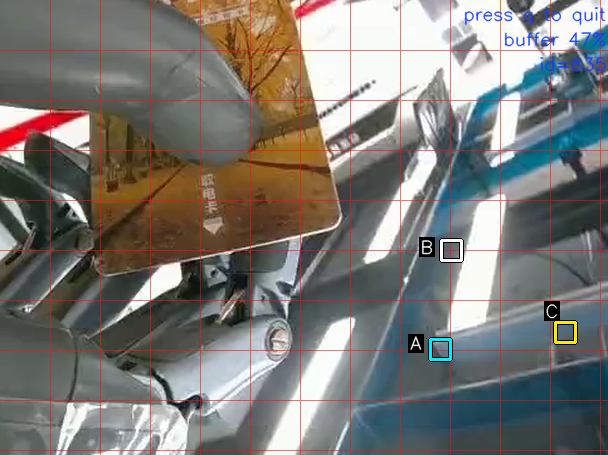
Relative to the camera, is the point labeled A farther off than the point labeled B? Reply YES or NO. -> NO.
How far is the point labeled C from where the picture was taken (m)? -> 2.49
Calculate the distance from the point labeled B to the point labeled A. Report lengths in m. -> 1.20
